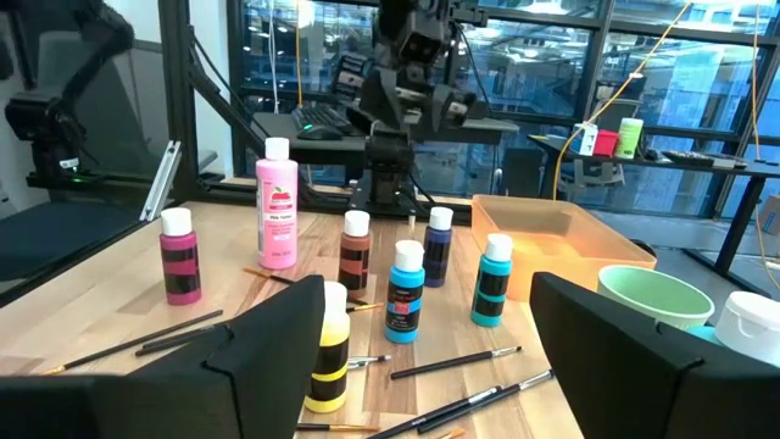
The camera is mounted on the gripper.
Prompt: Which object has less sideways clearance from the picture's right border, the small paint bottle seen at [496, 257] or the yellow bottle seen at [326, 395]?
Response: the small paint bottle

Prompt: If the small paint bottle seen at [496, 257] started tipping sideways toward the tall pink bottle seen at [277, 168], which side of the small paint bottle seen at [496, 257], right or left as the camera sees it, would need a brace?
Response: left

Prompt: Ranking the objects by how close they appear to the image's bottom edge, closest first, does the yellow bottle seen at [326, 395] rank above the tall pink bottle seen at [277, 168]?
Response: yes

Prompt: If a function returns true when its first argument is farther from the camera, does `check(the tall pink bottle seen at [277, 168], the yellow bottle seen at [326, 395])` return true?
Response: yes

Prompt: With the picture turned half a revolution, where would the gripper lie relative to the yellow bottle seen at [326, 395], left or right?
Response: left

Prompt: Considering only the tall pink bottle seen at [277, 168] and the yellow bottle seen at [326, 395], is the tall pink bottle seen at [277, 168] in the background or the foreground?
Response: the background

